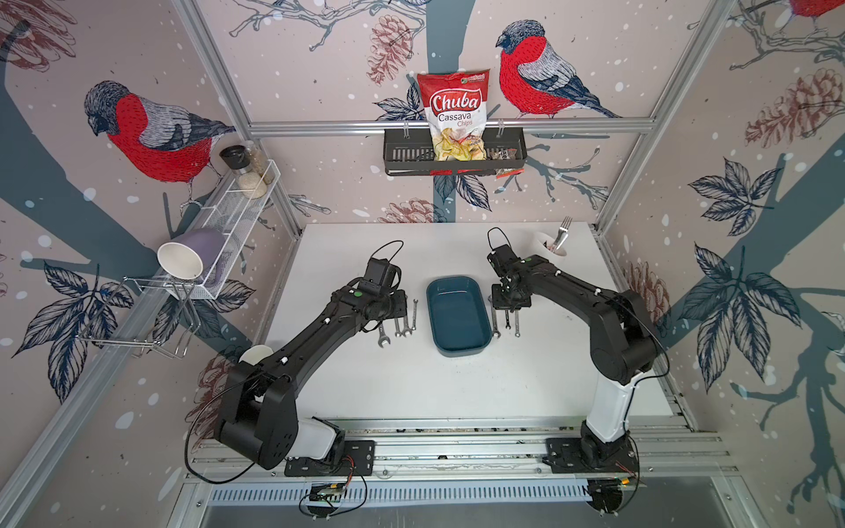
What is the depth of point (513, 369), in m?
0.890
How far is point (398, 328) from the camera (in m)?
0.966
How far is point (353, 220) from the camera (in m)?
1.255
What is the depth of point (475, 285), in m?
0.995
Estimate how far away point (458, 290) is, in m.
1.035
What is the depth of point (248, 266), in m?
0.987
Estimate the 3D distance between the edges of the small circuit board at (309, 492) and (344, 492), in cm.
8.3
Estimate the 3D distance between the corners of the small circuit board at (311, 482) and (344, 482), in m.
0.078
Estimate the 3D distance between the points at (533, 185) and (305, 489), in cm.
111.3
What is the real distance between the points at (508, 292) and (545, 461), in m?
0.385
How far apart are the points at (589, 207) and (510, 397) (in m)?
0.790
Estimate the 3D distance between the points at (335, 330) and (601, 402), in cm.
50.9
